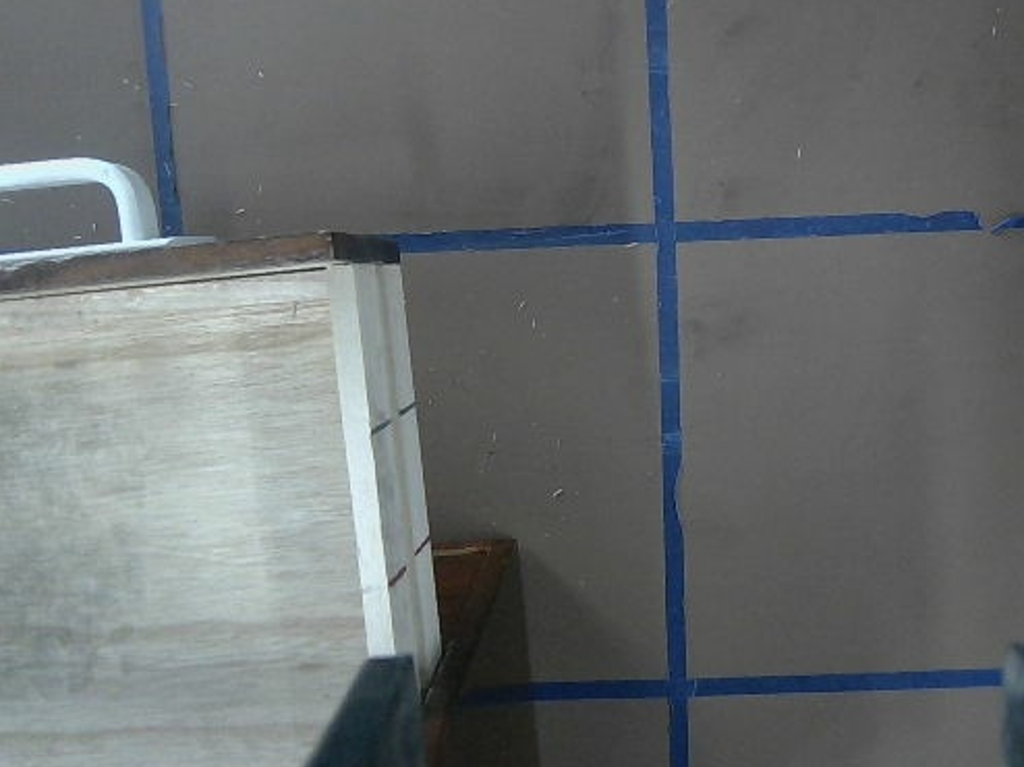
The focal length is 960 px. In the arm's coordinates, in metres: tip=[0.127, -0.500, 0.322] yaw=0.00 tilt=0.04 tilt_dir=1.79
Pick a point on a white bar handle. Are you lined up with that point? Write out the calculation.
White bar handle: pixel (137, 214)
Spot straight below the gripper: (667, 396)
Error right in the picture ≈ -0.181 m
Error up in the picture ≈ 0.088 m
Picture right, in the arm's axes = (cos(yaw), sin(yaw)) = (cos(0.00), sin(0.00)) = (1.000, 0.000)
Picture up, in the arm's axes = (-sin(yaw), cos(yaw)) = (0.000, 1.000)
Move = error right · picture right + error up · picture up = -0.181 · (1.000, 0.000) + 0.088 · (0.000, 1.000) = (-0.181, 0.088) m
Target = tip + move = (0.127, -0.500) + (-0.181, 0.088) = (-0.054, -0.412) m
Length of the move = √((-0.181)² + 0.088²) = 0.201 m
Lined up (within 0.02 m)? 0.201 ≥ 0.02, so no
